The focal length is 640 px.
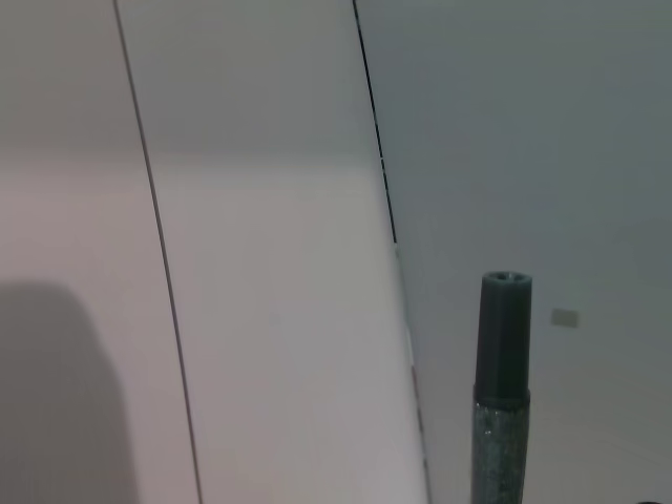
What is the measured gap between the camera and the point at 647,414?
2.359 ft

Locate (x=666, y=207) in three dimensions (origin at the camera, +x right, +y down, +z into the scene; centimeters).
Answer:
(36.0, -5.0, 69.0)

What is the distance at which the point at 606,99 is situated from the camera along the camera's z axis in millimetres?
707

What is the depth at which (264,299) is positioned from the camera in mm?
599

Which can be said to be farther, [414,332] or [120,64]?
[414,332]

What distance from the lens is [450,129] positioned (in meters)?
0.797

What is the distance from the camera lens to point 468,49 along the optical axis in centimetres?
77.6

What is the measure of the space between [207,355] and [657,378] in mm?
499

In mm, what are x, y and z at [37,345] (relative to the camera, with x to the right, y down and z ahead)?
(-183, 58, 406)

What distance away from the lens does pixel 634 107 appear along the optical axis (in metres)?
0.694

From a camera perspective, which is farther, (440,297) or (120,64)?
(440,297)

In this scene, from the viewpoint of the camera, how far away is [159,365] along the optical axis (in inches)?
19.10

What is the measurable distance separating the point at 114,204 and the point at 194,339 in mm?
126

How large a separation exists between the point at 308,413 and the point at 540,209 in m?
0.360

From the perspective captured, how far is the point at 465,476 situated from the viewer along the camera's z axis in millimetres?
830

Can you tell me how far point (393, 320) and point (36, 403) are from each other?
1.604 feet

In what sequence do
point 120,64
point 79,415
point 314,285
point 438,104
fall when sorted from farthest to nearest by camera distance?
point 438,104
point 314,285
point 120,64
point 79,415

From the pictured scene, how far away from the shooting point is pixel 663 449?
0.714 metres

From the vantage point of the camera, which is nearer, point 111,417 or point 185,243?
point 111,417

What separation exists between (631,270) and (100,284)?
0.560 m

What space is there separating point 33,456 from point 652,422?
2.073 feet

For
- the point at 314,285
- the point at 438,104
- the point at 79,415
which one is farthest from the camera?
the point at 438,104

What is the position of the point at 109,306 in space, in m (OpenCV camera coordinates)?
(-0.155, 0.037, 0.455)
